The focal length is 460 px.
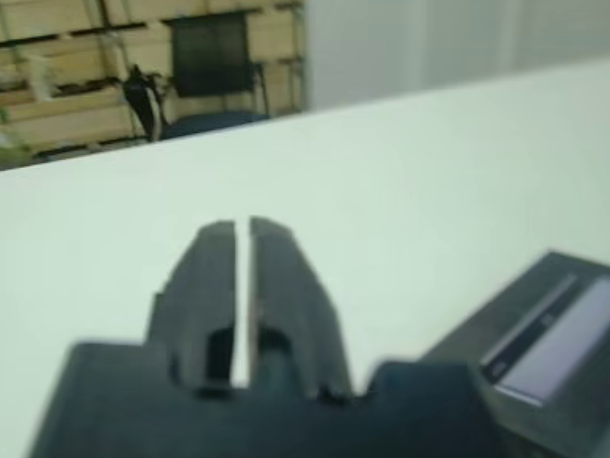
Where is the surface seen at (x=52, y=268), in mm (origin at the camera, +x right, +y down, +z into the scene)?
(-170, 26, 293)

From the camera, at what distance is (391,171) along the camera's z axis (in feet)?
1.37

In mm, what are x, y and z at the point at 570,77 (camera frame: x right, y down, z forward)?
(369, -211, 729)

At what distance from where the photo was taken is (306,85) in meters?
2.75

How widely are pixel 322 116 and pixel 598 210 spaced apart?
38.5 cm

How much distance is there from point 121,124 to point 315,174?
2.38 meters

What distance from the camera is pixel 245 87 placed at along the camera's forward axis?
2488 millimetres

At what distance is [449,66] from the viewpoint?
285.0 centimetres

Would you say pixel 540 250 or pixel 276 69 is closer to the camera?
pixel 540 250

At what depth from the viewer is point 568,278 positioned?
204 millimetres

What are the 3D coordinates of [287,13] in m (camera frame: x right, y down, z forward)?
(-0.105, -1.201, 2.706)

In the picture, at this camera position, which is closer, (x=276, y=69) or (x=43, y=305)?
(x=43, y=305)

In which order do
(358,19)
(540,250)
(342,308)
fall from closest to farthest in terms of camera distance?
(342,308), (540,250), (358,19)

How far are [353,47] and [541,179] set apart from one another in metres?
2.50

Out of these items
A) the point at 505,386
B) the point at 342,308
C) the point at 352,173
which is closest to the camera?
the point at 505,386

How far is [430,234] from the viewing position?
302mm

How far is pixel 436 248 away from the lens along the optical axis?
285mm

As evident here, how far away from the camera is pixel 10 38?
242.9 centimetres

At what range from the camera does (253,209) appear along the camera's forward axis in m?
0.36

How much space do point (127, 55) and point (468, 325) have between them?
112.42 inches

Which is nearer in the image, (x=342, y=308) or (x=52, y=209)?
(x=342, y=308)

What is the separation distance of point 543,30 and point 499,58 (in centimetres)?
24.3
